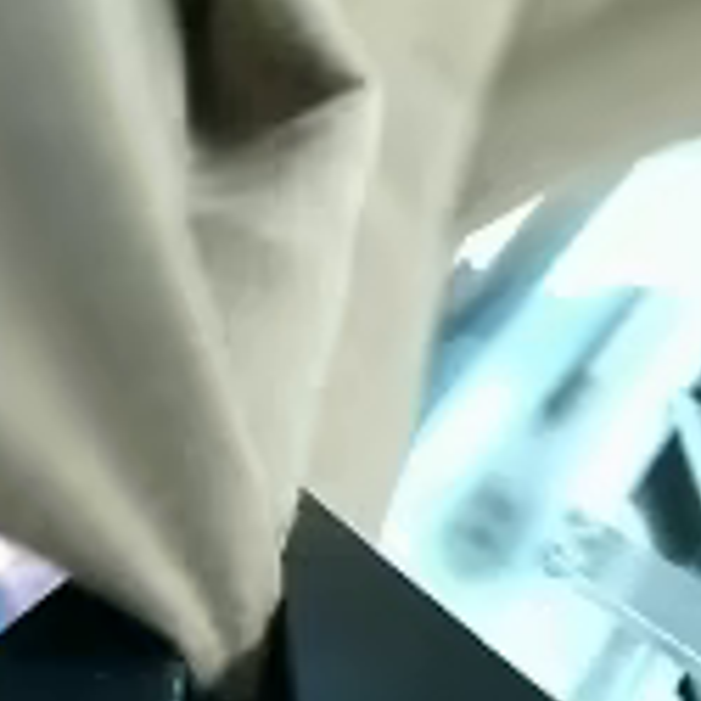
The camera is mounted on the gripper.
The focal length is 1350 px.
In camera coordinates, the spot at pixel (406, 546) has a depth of 56cm.
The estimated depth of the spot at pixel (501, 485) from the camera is 61cm.
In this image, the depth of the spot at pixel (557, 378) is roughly 63cm.
